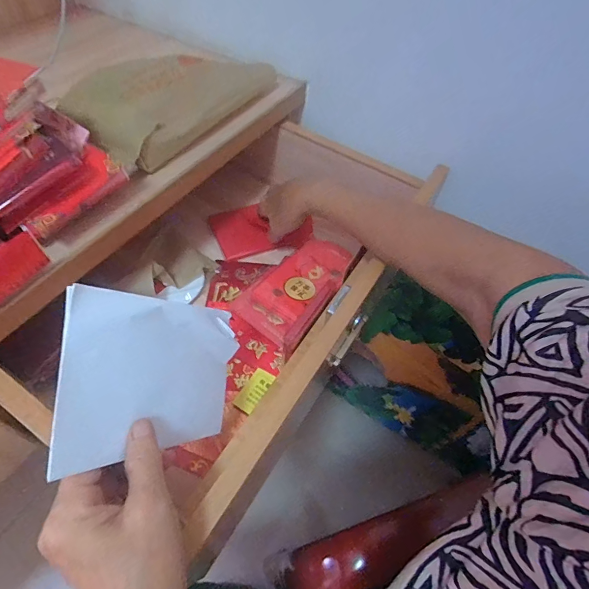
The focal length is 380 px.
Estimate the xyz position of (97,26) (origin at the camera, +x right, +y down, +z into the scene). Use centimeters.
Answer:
(-32.9, -44.8, 63.1)

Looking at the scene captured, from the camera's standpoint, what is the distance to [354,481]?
44.83 inches

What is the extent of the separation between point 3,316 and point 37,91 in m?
0.182

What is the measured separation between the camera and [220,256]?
1.736ft

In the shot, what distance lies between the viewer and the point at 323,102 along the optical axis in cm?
61.2

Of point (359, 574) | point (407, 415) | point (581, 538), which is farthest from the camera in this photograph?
point (407, 415)

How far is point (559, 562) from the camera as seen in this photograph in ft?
0.595

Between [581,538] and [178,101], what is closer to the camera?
[581,538]

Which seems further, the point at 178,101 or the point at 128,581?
the point at 178,101

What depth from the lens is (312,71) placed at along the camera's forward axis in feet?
1.923

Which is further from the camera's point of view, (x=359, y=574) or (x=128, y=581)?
(x=359, y=574)

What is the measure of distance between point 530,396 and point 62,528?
0.921ft

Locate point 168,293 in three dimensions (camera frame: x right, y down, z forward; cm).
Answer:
(-15.7, -0.2, 47.1)

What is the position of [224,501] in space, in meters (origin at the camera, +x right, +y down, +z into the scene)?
(-0.048, 0.142, 0.259)

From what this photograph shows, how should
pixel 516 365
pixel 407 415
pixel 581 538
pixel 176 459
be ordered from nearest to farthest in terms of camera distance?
pixel 581 538
pixel 516 365
pixel 176 459
pixel 407 415

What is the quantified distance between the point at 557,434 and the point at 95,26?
829 mm

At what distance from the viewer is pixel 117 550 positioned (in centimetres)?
19.5

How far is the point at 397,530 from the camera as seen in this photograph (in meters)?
0.434

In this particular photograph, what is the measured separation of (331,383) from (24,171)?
0.949m

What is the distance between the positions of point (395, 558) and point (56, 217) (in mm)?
489

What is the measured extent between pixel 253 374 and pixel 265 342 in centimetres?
4.1

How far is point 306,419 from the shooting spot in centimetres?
115.7

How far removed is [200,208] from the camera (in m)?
0.582
